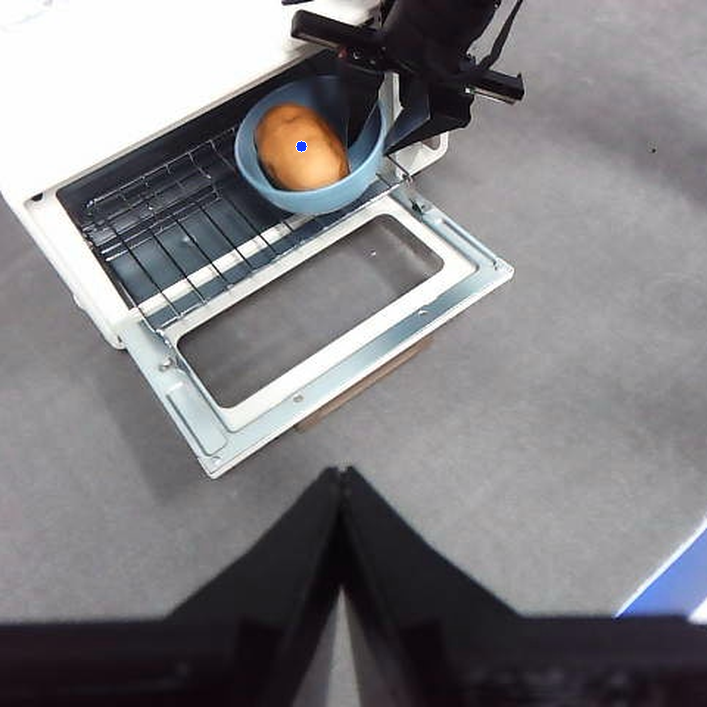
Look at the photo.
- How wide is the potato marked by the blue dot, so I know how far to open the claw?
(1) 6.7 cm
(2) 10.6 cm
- (1)
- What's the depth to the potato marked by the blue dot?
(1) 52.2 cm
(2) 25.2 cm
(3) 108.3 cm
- (1)
